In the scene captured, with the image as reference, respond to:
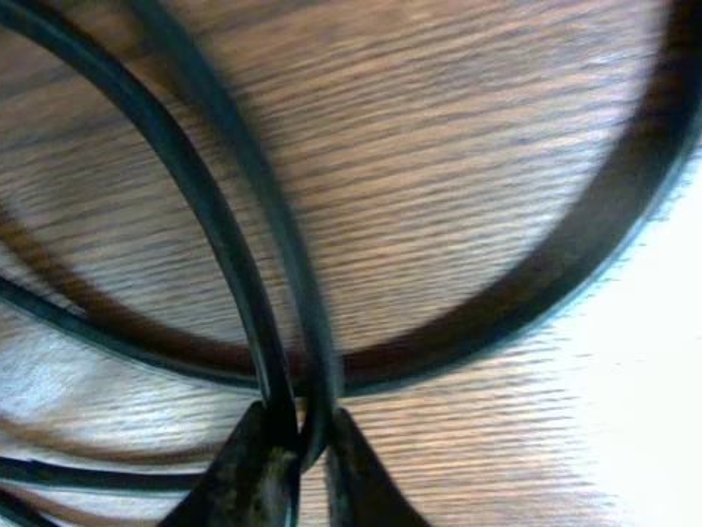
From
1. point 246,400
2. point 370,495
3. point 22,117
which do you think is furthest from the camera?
point 246,400

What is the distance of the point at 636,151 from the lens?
0.08m

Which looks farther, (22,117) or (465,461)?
(465,461)

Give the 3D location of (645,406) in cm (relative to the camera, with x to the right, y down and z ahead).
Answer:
(5.8, 2.8, 9.9)

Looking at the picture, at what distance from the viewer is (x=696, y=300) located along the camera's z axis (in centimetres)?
8.9

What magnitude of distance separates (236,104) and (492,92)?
42mm

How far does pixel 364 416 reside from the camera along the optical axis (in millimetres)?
105

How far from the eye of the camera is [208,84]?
7.8 cm

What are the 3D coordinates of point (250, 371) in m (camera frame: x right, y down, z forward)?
(-0.022, 0.024, 0.103)

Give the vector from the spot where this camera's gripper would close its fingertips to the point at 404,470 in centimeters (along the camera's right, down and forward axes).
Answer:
(2.2, 1.3, 1.7)

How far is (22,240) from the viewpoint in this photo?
9.3 centimetres

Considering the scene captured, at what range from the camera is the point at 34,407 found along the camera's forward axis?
112mm

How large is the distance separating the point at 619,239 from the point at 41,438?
0.458 feet

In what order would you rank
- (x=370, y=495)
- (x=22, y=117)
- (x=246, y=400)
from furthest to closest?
(x=246, y=400) → (x=22, y=117) → (x=370, y=495)

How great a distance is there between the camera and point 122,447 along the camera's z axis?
116mm

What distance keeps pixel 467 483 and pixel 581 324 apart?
46mm

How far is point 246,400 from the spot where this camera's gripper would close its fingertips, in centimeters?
1.9

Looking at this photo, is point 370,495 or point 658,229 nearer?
point 370,495

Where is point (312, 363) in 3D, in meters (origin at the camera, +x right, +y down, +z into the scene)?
(-0.008, 0.021, 0.098)

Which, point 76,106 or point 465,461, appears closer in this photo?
point 76,106

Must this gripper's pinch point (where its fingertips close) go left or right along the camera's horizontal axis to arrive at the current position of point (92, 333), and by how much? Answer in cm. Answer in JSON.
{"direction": "left", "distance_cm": 4.8}

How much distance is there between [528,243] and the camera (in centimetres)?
8.6

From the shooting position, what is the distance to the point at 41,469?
119 millimetres

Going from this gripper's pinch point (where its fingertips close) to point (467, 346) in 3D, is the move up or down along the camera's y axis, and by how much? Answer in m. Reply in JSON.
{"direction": "up", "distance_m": 0.018}

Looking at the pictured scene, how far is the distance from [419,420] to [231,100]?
7.5 cm

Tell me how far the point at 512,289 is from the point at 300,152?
0.150 feet

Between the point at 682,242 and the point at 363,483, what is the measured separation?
6.6 centimetres
